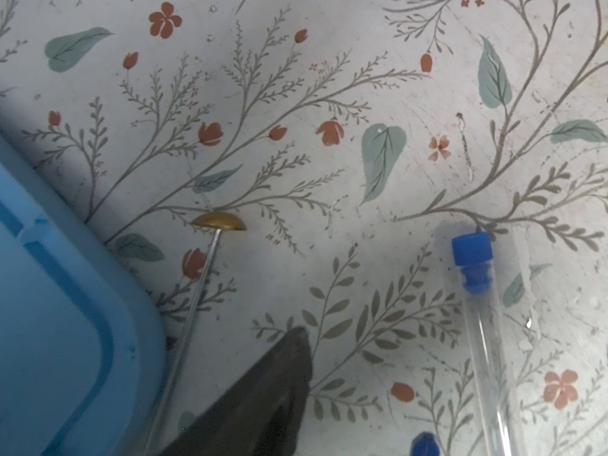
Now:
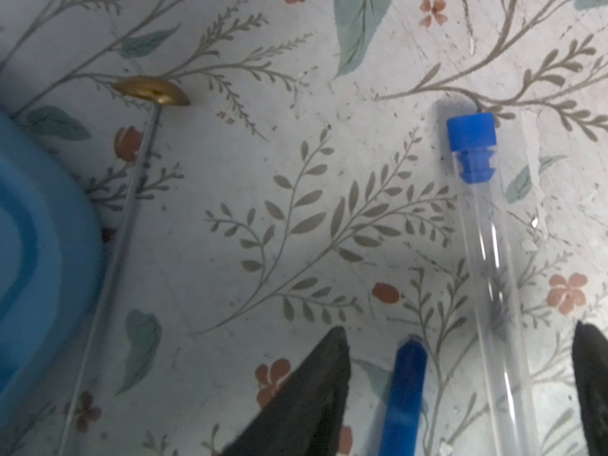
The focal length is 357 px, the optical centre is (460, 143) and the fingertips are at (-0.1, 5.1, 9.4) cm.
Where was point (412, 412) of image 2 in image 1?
out of view
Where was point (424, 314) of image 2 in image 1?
[436, 412]
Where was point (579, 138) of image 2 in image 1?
[562, 248]
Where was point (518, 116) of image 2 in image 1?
[510, 231]
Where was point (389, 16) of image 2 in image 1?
[405, 153]
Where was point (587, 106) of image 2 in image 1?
[566, 221]
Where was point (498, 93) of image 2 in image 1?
[493, 212]
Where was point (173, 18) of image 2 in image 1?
[236, 160]
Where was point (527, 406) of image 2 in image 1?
out of view
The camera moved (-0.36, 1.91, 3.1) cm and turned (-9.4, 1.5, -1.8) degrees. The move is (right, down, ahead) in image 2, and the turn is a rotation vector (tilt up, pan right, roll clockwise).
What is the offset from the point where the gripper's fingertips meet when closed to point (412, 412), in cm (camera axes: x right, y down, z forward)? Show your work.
Same point in image 1: out of view, so can't triangulate
Estimated depth ≈ 11.6 cm
Right of the camera ≈ -1.6 cm
Down from the camera ≈ 8.2 cm
Offset = (right, down, depth) − fingertips = (-1.6, 8.2, 11.6) − (-0.1, 5.1, 9.4) = (-1.5, 3.1, 2.2) cm
Between the fingers? no
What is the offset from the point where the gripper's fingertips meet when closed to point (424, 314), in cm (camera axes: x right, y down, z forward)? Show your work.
Same point in image 1: (436, 412)
Lens distortion: small, but non-square pixels can throw off triangulation
Estimated depth ≈ 12.3 cm
Right of the camera ≈ -1.3 cm
Down from the camera ≈ 5.5 cm
Offset = (right, down, depth) − fingertips = (-1.3, 5.5, 12.3) − (-0.1, 5.1, 9.4) = (-1.2, 0.4, 2.9) cm
Between the fingers? no
